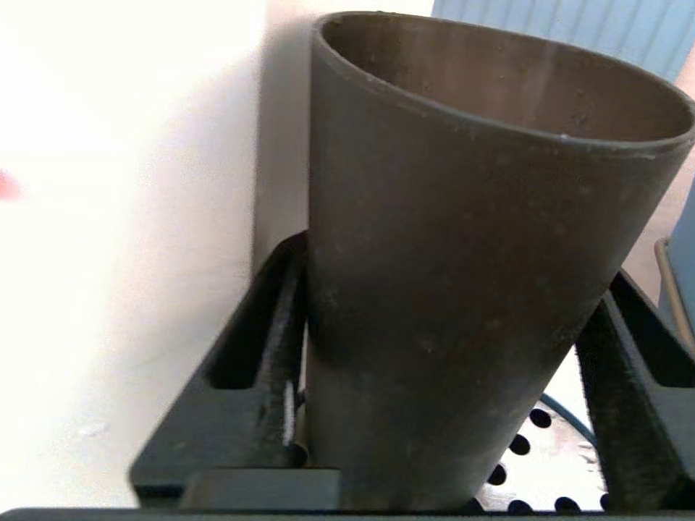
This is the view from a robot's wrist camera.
Say whether the surface at (30, 346) is located less than 19 centimeters from the camera that shot this. Write 1 for yes and 0 for no. Answer: 1
Let me check the distance from the surface at (30, 346) to the surface at (220, 276). Answer in centimetres. Answer: around 3.7 centimeters
Which is at a greater distance from the camera, the surface at (63, 396) or the surface at (149, 42)? Answer: the surface at (63, 396)
Which lies at a shorter distance from the camera: the surface at (32, 437) or the surface at (664, 223)? Answer: the surface at (32, 437)
